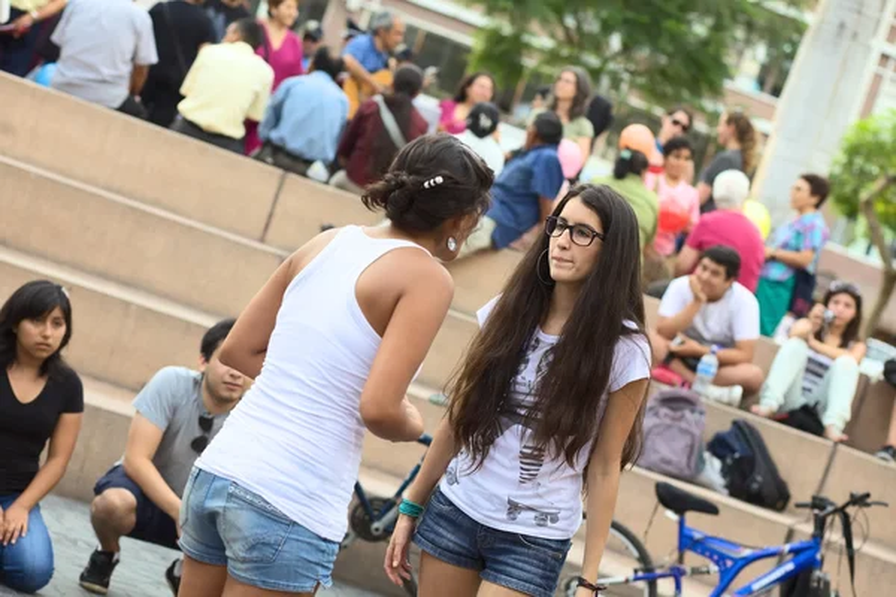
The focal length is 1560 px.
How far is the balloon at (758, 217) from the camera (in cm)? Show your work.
Edge pixels: (745, 200), (770, 233)
Actual span ≈ 32.7 cm
Span in the image = √((770 − 745)² + (233 − 200)²) = 41 px
Depth = focal length × actual span ÷ span in the image = 1560 × 32.7 ÷ 41 = 1244.2 cm
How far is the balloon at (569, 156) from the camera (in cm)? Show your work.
Edge pixels: (563, 138), (575, 178)
Actual span ≈ 29.9 cm
Span in the image = √((575 − 563)² + (178 − 138)²) = 42 px
Depth = focal length × actual span ÷ span in the image = 1560 × 29.9 ÷ 42 = 1110.6 cm
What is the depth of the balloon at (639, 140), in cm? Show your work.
Edge pixels: (620, 133), (656, 148)
Actual span ≈ 27.7 cm
Span in the image = √((656 − 620)² + (148 − 133)²) = 39 px
Depth = focal length × actual span ÷ span in the image = 1560 × 27.7 ÷ 39 = 1108.0 cm
